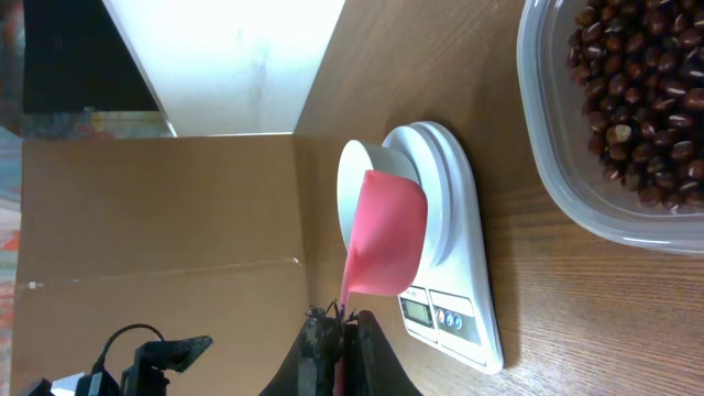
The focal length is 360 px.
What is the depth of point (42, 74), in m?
1.032
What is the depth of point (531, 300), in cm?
24.9
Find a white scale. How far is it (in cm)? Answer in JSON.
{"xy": [446, 306], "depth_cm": 31.8}
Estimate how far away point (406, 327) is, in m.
0.409
